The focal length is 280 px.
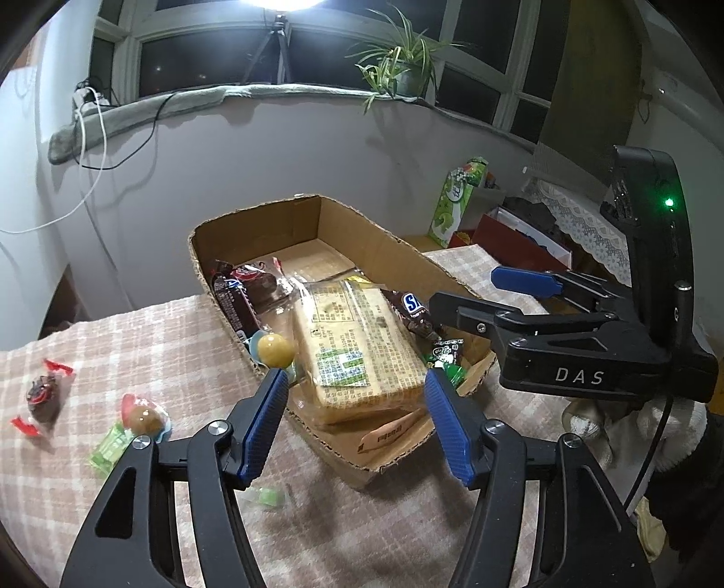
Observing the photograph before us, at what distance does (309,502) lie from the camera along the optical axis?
0.14m

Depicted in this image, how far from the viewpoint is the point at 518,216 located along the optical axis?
0.78 metres

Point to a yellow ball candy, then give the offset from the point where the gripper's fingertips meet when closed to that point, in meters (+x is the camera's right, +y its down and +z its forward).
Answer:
[275, 349], offset (-0.054, -0.002, 0.047)

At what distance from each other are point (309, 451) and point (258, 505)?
0.172ft

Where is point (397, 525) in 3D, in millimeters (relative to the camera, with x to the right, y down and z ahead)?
(25, 143, 133)

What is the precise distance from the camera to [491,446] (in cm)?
6.8

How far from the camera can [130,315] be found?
0.693ft

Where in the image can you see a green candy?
(109, 448)

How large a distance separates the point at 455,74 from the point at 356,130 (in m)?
1.29

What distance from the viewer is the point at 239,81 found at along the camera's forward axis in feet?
1.42

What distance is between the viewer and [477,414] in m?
0.08

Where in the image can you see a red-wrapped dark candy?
(43, 396)

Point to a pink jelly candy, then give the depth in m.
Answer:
(145, 416), 0.137 m

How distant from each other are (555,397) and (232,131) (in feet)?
2.21

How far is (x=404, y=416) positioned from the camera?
176 millimetres

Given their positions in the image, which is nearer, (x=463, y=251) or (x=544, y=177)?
(x=463, y=251)

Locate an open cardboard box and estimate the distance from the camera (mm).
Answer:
[254, 226], 275 mm

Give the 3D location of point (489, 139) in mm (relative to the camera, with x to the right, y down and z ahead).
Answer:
(441, -534, 735)

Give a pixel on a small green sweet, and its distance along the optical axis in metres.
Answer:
(267, 498), 0.135 metres

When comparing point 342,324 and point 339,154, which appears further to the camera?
point 339,154

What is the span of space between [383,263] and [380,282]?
22 millimetres

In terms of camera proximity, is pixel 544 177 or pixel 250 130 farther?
pixel 544 177

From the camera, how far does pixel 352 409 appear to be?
0.16 meters
